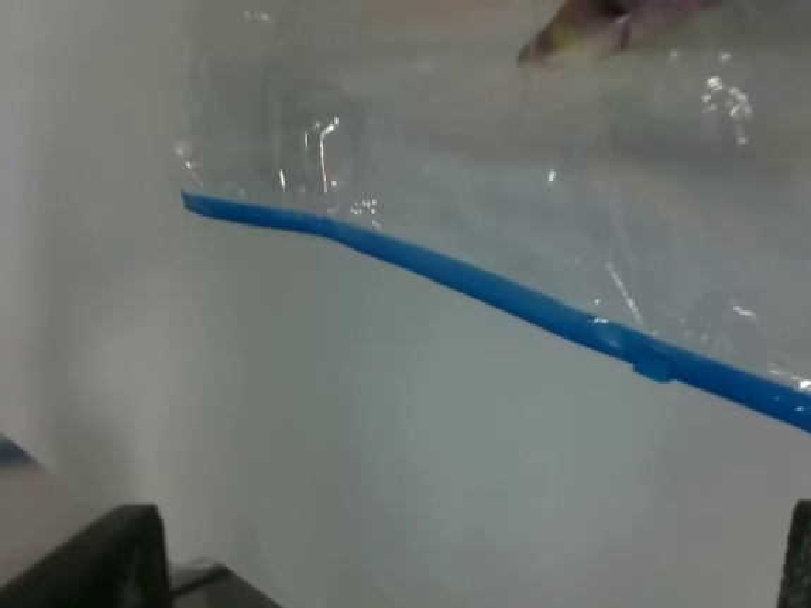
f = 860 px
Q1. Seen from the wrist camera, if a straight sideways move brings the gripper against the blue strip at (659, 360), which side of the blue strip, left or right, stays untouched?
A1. right

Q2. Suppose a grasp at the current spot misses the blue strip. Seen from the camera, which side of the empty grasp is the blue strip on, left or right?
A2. right

